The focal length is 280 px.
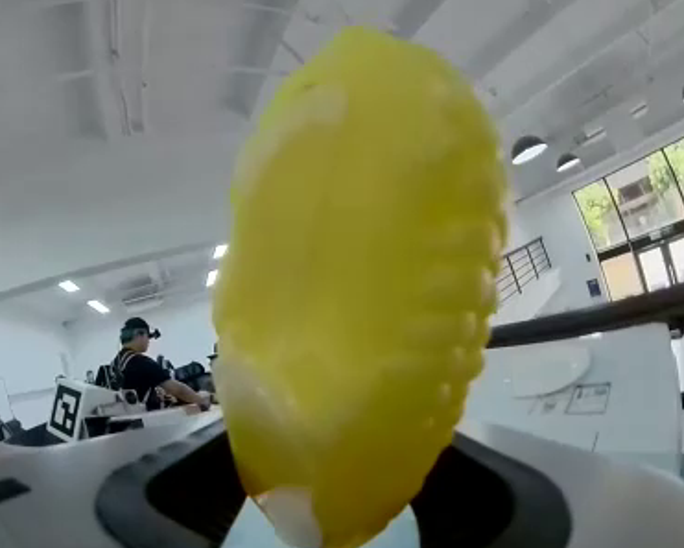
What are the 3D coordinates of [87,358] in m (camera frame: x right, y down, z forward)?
(-5.300, 1.794, 4.466)

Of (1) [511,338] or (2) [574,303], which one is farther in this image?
(2) [574,303]

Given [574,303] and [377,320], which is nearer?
[377,320]

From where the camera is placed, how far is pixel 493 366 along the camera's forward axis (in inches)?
18.72

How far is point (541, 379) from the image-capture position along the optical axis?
0.336m

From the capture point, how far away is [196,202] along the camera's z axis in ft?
8.832

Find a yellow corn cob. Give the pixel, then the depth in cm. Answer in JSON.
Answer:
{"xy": [362, 277], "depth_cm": 5.8}

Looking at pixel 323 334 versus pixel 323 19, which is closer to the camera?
pixel 323 334

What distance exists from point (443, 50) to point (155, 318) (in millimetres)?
6834

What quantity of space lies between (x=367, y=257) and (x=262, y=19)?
278.9 centimetres

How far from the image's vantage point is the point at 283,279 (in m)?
0.063

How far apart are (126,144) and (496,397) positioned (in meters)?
3.287

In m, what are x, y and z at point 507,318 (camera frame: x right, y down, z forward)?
(2.803, 0.749, 4.320)

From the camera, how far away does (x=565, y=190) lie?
5.241 meters

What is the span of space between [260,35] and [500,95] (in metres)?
3.851

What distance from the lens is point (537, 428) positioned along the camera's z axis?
0.250 metres

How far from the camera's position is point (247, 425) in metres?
0.066

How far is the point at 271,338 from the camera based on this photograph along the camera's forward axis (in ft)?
0.213
